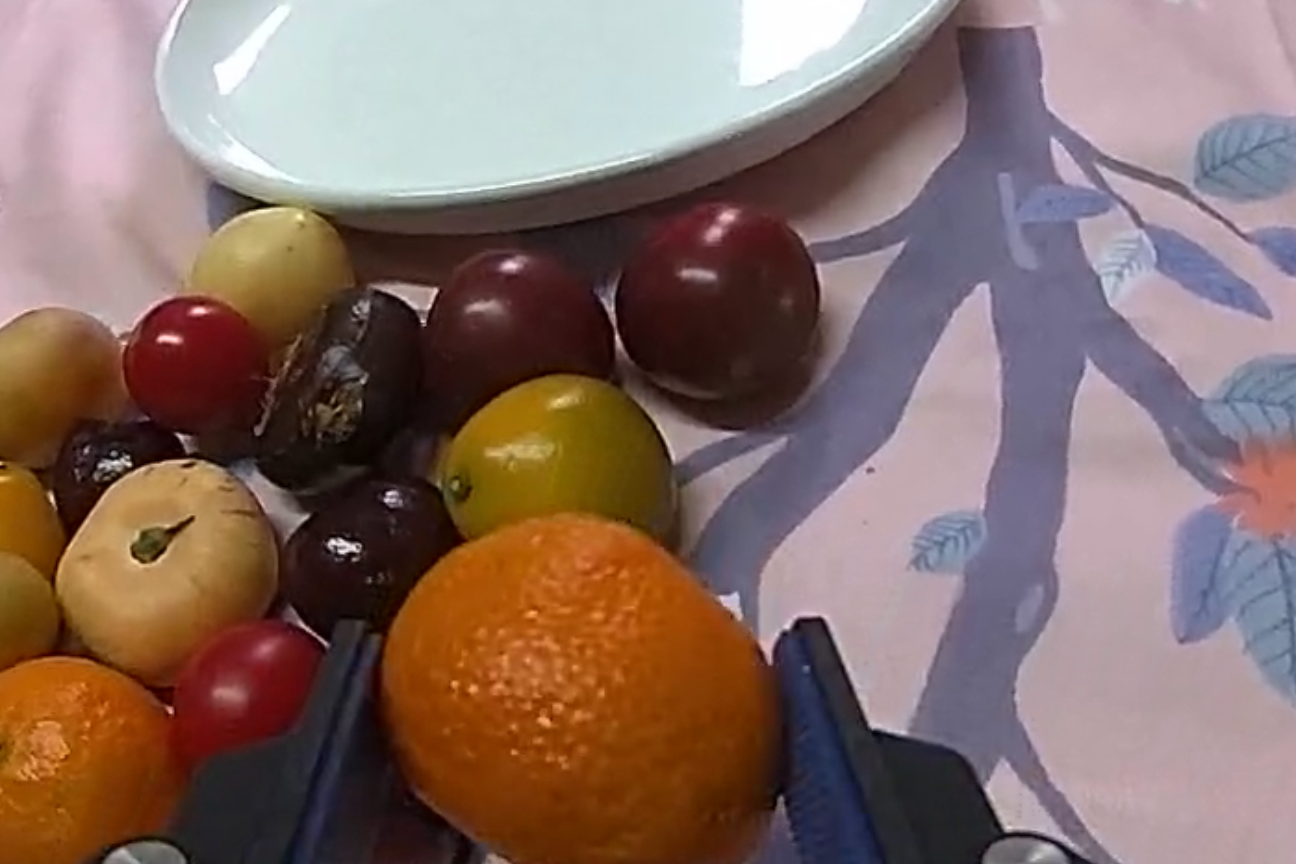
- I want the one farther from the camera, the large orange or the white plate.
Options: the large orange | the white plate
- the white plate
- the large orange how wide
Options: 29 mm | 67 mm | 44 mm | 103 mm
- 44 mm
